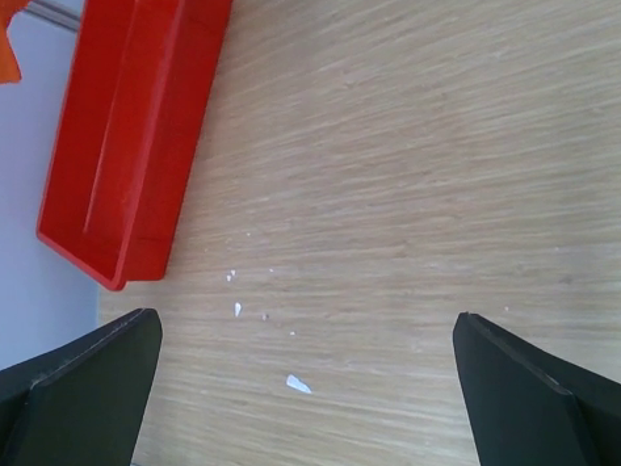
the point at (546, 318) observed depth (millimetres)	381
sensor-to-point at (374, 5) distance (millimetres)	529
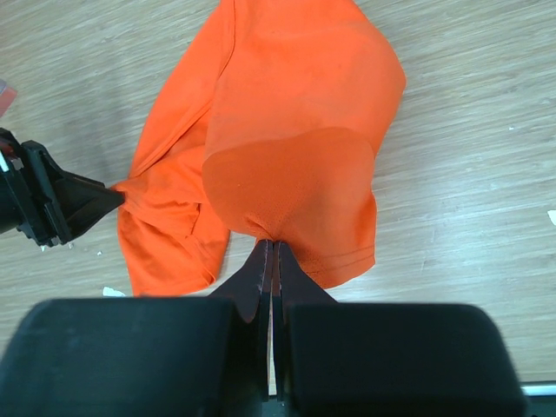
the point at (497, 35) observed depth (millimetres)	310
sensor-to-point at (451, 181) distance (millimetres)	327
